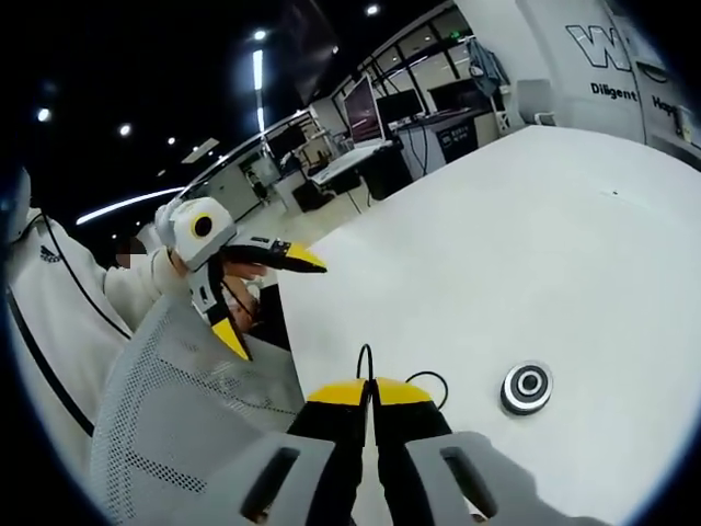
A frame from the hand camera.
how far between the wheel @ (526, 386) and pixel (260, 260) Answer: 29.0 cm
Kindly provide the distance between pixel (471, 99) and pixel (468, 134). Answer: 51.1 cm
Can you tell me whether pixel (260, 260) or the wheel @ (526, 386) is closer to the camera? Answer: the wheel @ (526, 386)
